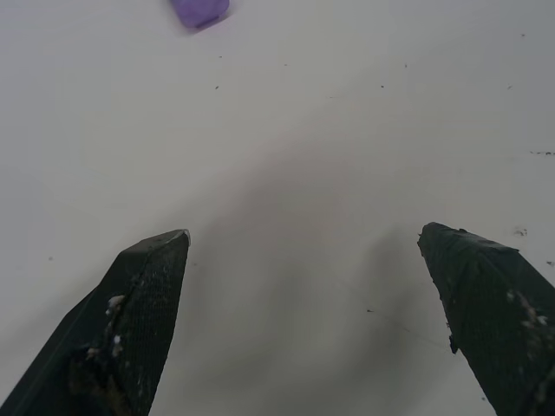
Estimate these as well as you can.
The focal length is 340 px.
[request] Say whether pixel column 87, row 324 is located less than 0.05 meters from the camera that shot this.
[reply] no
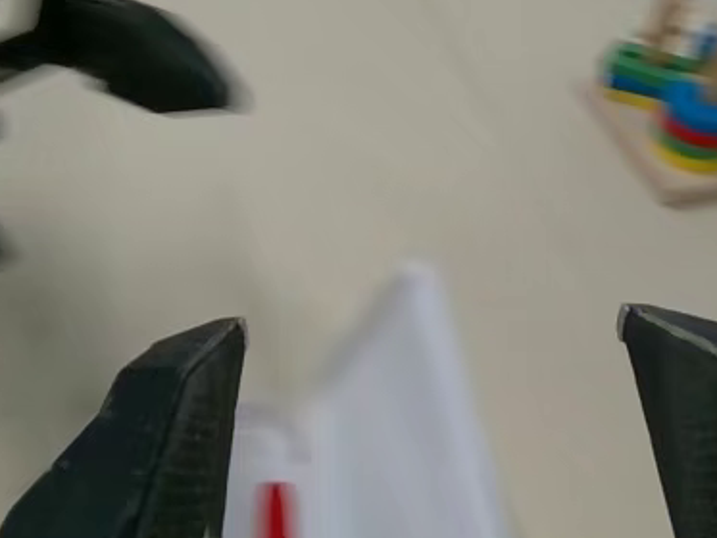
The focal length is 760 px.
[request] Say whether pixel column 673, row 452 is located less than 0.046 meters from the camera that shot this.
[reply] no
